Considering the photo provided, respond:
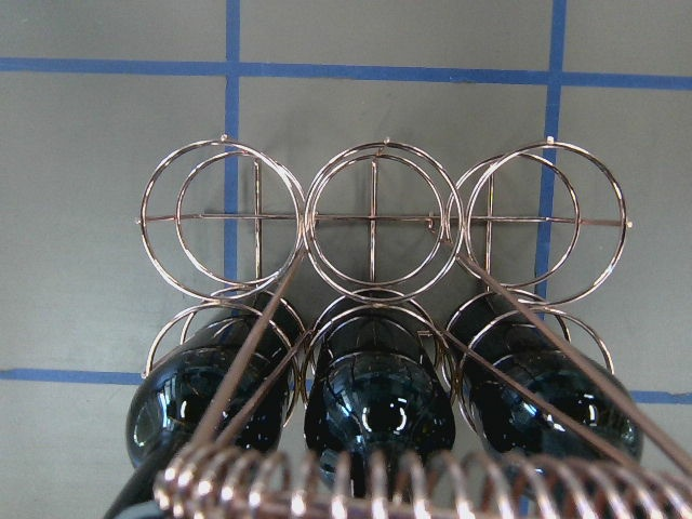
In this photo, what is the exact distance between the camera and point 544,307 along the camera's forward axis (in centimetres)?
36.8

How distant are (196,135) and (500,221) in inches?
9.31

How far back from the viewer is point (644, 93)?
0.365m

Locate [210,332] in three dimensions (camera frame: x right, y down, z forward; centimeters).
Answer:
(-7.7, 4.2, 27.2)

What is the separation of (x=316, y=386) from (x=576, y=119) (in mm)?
276

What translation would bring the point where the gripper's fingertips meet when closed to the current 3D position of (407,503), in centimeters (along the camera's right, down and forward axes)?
(0.9, 3.2, 2.6)

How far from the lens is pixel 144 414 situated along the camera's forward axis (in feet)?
0.738

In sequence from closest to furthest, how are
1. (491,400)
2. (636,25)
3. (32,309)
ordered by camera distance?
(491,400), (636,25), (32,309)

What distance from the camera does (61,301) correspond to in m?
0.389

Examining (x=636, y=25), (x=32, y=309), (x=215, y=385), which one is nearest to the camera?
(x=215, y=385)

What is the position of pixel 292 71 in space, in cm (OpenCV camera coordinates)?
(-4.4, -13.5, 36.7)

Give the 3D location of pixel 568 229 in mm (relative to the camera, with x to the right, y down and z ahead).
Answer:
(163, -20, 377)

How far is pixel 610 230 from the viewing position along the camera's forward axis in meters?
0.378

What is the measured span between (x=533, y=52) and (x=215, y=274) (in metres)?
0.288

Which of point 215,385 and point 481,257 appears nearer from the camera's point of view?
point 215,385

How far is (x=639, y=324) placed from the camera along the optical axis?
0.386m

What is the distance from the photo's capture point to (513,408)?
0.774ft

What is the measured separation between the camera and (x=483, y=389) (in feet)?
0.859

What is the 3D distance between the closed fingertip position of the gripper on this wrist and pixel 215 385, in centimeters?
9.7

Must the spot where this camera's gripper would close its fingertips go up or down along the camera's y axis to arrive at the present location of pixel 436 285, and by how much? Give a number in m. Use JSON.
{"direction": "up", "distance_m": 0.037}

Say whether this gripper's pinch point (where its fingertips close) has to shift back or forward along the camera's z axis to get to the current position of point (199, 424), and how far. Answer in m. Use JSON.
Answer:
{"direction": "forward", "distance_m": 0.049}

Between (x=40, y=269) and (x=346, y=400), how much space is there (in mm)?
295

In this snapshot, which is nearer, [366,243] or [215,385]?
[215,385]

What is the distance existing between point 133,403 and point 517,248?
0.921 ft

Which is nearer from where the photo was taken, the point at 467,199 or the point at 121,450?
the point at 467,199

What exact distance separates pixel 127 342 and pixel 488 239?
291mm

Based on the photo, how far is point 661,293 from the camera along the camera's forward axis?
0.383 meters
